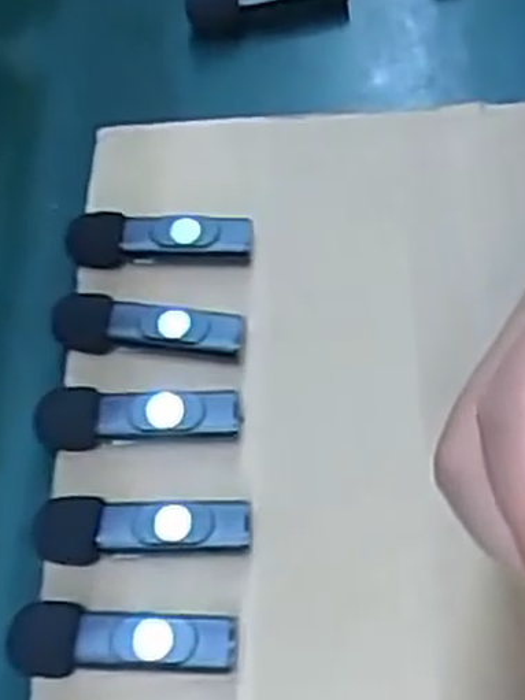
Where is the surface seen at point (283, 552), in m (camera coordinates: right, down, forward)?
(0.007, 0.061, 0.317)

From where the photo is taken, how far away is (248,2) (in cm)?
39.8

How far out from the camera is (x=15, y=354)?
0.35 meters

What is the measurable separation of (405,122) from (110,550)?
0.19 m

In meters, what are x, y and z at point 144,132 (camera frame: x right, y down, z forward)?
(-0.045, -0.084, 0.389)

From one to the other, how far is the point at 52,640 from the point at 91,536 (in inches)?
1.19

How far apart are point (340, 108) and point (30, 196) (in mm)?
122

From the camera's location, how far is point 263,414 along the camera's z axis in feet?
1.09

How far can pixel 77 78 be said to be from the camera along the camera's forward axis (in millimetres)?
413

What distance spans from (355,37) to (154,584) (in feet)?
0.74

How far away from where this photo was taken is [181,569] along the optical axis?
0.32 m

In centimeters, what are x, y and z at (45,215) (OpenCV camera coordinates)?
(-8.0, -5.0, 38.1)

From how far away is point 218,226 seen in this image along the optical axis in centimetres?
34.9

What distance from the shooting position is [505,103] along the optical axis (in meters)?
0.37

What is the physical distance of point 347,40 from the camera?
40.1 centimetres

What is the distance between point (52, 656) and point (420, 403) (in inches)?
5.23

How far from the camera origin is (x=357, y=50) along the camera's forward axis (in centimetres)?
39.8

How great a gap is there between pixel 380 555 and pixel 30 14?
0.27 meters
